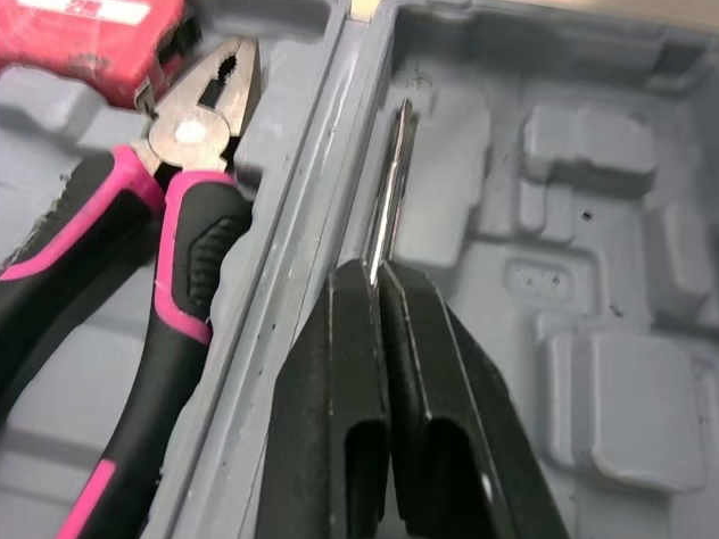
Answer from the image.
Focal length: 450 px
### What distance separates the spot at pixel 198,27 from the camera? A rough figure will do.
About 15 centimeters

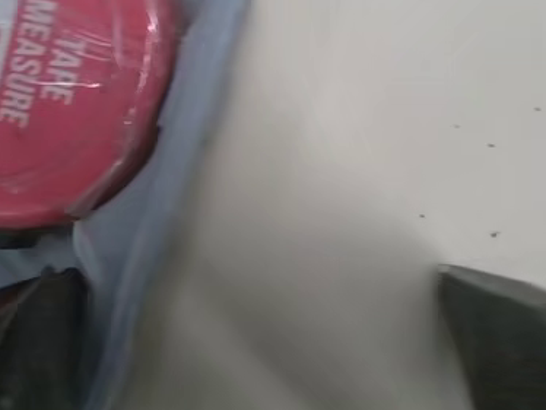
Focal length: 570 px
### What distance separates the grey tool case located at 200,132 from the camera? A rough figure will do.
About 9 centimeters

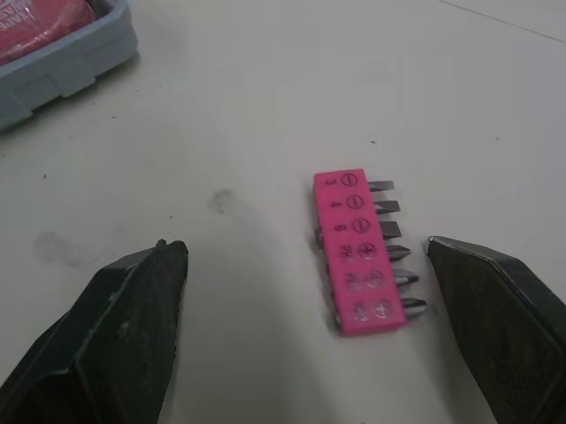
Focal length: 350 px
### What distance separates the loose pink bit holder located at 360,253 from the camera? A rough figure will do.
About 9 centimeters

